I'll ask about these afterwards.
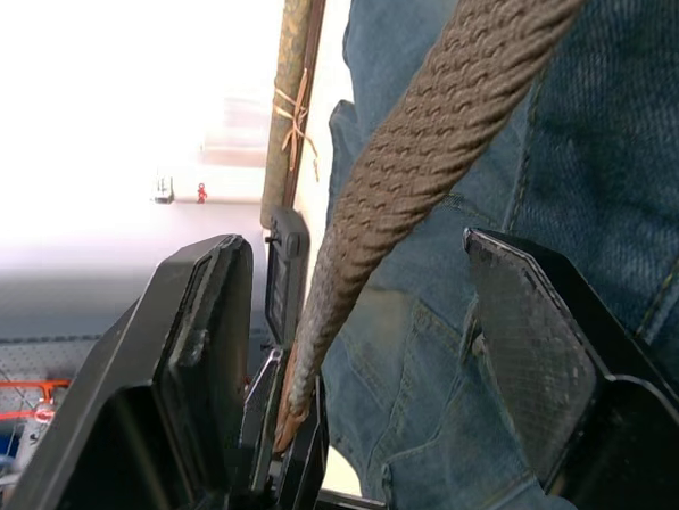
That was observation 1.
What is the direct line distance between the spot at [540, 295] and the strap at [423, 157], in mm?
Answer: 29mm
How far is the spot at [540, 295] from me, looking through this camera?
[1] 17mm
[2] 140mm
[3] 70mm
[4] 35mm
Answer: 3
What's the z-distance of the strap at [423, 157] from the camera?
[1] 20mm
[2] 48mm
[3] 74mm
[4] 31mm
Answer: 3
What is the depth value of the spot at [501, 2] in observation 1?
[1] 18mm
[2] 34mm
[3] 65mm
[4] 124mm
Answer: 3
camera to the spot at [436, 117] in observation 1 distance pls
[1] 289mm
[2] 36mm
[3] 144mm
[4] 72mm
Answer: 4
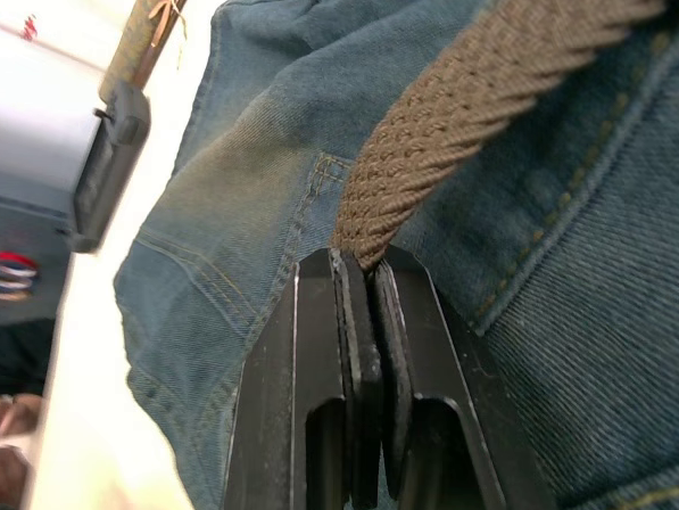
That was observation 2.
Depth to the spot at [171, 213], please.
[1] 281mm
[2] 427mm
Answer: 1
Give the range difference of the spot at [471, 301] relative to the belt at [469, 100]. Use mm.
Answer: 29mm
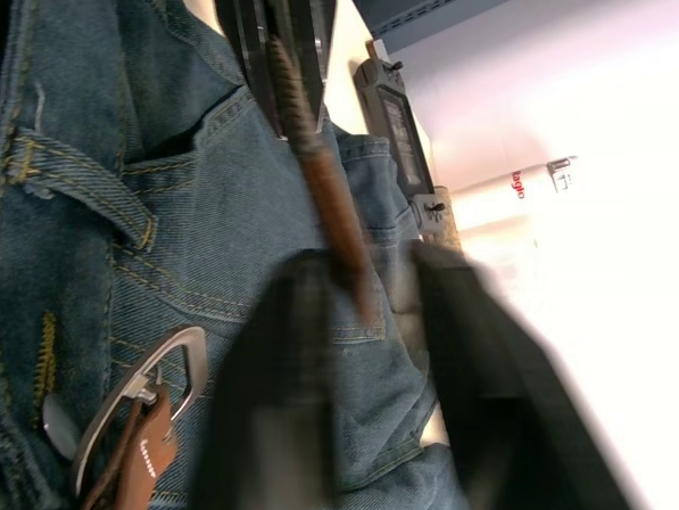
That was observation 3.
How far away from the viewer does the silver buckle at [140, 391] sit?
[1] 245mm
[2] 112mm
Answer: 2
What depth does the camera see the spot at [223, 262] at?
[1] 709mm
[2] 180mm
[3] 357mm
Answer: 2
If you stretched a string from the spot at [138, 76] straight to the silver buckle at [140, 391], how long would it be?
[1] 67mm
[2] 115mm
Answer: 2
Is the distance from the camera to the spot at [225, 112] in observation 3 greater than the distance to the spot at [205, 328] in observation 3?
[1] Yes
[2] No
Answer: 1
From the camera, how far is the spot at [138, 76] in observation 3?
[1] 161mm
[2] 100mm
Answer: 1
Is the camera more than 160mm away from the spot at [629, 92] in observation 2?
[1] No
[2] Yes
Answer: 1
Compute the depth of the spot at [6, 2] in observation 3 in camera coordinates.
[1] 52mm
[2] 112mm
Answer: 2
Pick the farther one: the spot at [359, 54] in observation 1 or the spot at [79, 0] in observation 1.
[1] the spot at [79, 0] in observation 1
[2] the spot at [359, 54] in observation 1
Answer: 1
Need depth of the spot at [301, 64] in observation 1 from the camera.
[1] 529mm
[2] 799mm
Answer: 1
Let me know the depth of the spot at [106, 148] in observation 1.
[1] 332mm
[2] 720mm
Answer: 2
